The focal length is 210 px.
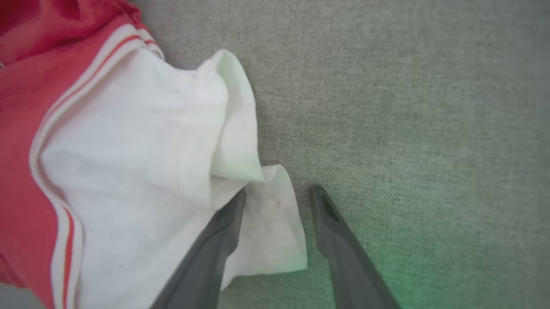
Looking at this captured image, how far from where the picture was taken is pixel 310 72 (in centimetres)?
9.8

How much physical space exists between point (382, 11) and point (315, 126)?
58mm

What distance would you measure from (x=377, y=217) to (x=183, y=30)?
136mm

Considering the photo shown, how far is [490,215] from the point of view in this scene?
0.082 meters

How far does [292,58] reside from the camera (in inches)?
3.91

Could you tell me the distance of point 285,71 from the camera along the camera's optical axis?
0.328 ft

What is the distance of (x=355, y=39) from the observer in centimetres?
9.4

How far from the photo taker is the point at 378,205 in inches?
3.59

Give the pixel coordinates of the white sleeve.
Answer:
(142, 171)

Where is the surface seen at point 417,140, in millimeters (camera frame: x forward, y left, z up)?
(89, -60, 6)

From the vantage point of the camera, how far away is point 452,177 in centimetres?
8.6

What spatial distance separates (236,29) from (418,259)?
5.29 inches

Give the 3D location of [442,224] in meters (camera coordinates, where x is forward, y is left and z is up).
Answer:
(0.086, -0.069, -0.029)

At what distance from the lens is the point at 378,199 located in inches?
3.59
